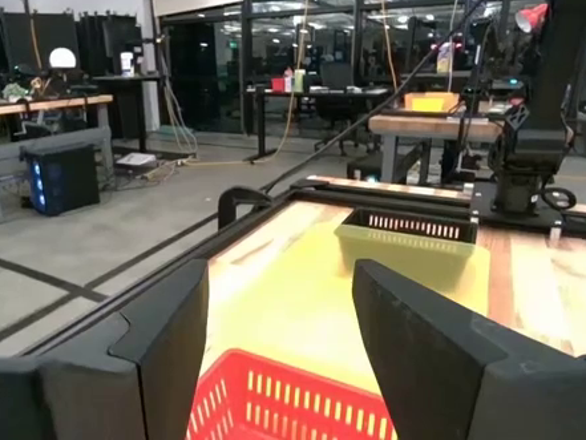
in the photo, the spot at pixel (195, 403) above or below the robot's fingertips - below
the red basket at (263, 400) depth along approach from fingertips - 12.9 centimeters
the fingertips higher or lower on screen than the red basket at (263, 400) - higher
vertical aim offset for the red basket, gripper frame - down by 16.6 centimeters
